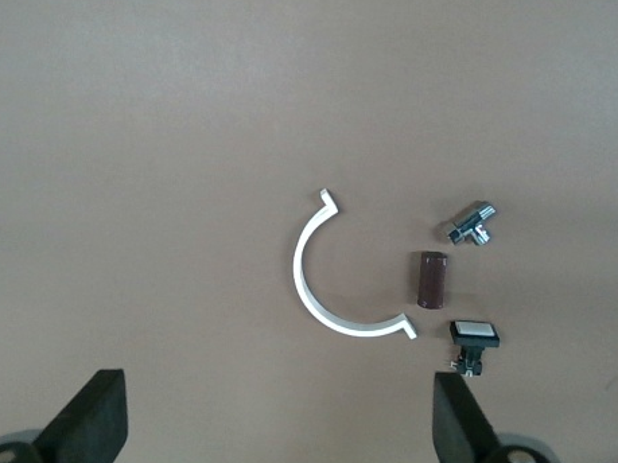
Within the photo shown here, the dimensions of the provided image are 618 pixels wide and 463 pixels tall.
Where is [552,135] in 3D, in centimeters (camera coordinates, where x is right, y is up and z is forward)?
(27.1, 10.7, 57.2)

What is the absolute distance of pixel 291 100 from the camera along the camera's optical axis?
58.8 cm

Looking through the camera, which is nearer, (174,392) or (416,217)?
(416,217)

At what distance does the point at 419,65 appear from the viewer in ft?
1.86

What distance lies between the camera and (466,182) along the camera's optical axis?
590mm

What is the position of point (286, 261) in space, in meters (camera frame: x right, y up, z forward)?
(-0.027, -0.036, 0.628)

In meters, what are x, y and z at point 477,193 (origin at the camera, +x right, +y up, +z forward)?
(0.192, 0.044, 0.592)

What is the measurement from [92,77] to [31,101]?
8.2 cm

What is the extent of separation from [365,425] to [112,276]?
366 mm

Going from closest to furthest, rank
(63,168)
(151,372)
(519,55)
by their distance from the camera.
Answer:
1. (519,55)
2. (63,168)
3. (151,372)

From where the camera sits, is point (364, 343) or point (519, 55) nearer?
point (519, 55)

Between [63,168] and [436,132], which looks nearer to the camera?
[436,132]

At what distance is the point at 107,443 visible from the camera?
141 millimetres

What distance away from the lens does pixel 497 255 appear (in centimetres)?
60.4

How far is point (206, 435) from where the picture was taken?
68.5 centimetres

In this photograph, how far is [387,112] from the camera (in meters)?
0.58

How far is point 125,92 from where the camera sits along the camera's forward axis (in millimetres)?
601

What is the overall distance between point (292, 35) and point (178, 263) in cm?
30.1

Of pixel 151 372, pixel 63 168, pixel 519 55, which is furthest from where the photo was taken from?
pixel 151 372

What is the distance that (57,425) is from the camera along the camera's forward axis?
0.12 meters

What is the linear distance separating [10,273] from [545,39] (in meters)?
0.70

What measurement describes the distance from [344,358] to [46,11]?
0.54 metres

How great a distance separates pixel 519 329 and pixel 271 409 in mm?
319
